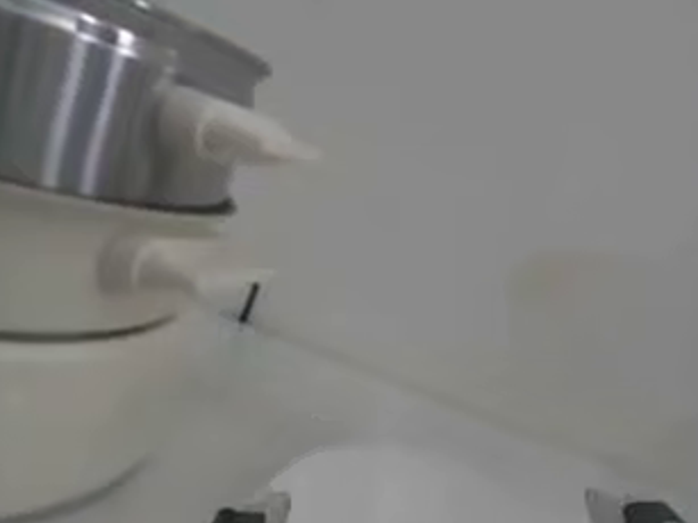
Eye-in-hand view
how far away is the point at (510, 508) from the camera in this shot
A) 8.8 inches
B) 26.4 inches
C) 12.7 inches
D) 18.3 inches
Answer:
D
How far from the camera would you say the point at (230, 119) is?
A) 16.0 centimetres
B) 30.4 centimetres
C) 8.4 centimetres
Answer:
B
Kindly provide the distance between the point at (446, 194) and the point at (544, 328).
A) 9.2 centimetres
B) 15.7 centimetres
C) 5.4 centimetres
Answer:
B
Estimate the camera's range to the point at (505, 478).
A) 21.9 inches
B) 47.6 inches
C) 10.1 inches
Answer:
A
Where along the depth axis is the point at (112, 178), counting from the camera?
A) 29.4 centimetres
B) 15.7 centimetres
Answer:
A
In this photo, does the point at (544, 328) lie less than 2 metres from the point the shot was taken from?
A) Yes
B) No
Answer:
A
